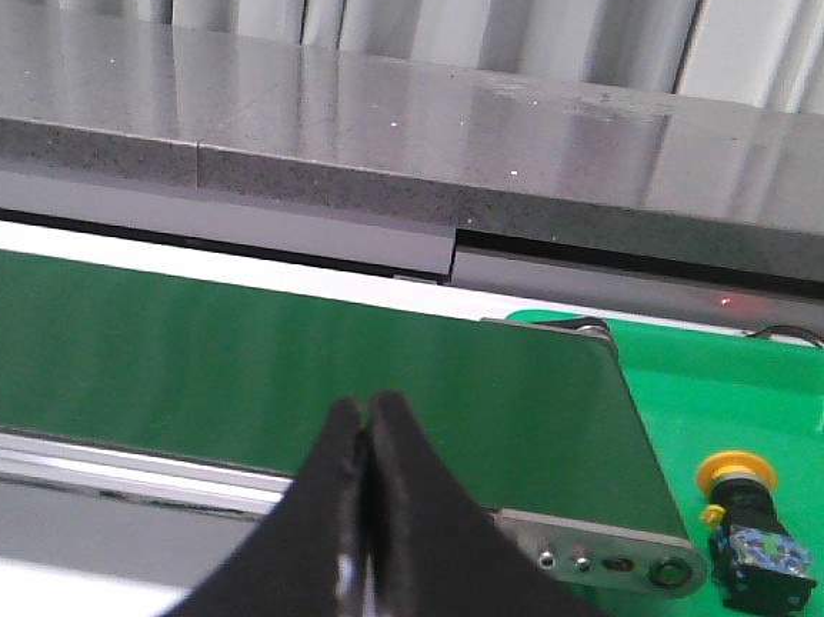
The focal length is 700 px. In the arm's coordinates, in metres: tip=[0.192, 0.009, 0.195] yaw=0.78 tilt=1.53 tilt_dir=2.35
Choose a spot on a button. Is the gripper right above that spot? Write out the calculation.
Button: at (741, 523)
Going straight down, the gripper lands: below the image
Offset right in the image: about 0.193 m
Offset up in the image: about 0.175 m
Image right, in the arm's axes = (cos(yaw), sin(yaw)) = (cos(0.78), sin(0.78)) = (0.711, 0.703)
Image up, in the arm's axes = (-sin(yaw), cos(yaw)) = (-0.703, 0.711)
Move = offset right * image right + offset up * image up = 0.193 * (0.711, 0.703) + 0.175 * (-0.703, 0.711) = (0.014, 0.260) m
Goal = tip + move = (0.192, 0.009) + (0.014, 0.260) = (0.206, 0.269) m
Distance to move = sqrt(0.014^2 + 0.260^2) = 0.260 m
Lined up (within 0.02 m)? 0.260 >= 0.02, so no
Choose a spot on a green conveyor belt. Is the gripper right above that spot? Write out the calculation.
Green conveyor belt: at (254, 360)
Going straight down, the gripper lands: below the image
Offset right in the image: about -0.051 m
Offset up in the image: about 0.210 m
Image right, in the arm's axes = (cos(yaw), sin(yaw)) = (cos(0.78), sin(0.78)) = (0.711, 0.703)
Image up, in the arm's axes = (-sin(yaw), cos(yaw)) = (-0.703, 0.711)
Move = offset right * image right + offset up * image up = -0.051 * (0.711, 0.703) + 0.210 * (-0.703, 0.711) = (-0.184, 0.113) m
Goal = tip + move = (0.192, 0.009) + (-0.184, 0.113) = (0.008, 0.122) m
Distance to move = sqrt((-0.184)^2 + 0.113^2) = 0.216 m
Lined up (within 0.02 m)? 0.216 >= 0.02, so no
